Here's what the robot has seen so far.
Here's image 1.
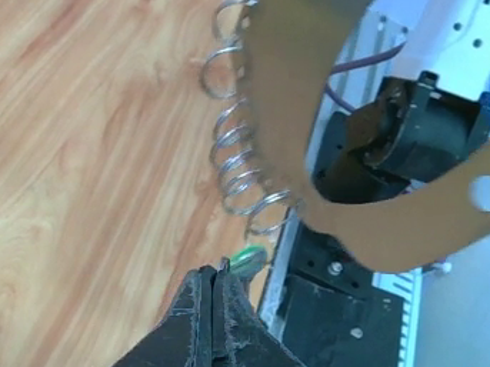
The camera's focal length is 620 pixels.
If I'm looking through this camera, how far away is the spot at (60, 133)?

approximately 48.8 cm

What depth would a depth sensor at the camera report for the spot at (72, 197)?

approximately 45.8 cm

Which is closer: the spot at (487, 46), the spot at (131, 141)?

the spot at (487, 46)

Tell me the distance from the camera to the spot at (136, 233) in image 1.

approximately 46.1 cm

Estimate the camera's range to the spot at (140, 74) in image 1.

approximately 55.9 cm

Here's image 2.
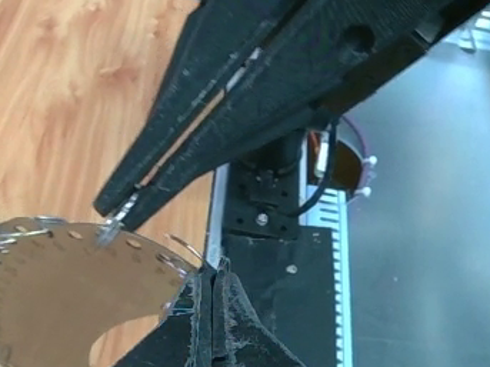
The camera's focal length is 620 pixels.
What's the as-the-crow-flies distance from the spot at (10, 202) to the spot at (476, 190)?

approximately 46.5 cm

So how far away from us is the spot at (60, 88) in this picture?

approximately 63.0 cm

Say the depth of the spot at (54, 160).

approximately 57.1 cm

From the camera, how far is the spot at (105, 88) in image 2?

approximately 64.3 cm

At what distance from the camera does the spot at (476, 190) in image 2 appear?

approximately 65.8 cm

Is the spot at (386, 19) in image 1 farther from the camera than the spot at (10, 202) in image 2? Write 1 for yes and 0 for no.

1

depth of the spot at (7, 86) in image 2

approximately 61.7 cm

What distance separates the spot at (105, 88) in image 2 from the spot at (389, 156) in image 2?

approximately 30.6 cm

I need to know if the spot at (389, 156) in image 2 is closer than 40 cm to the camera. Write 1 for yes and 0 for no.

0

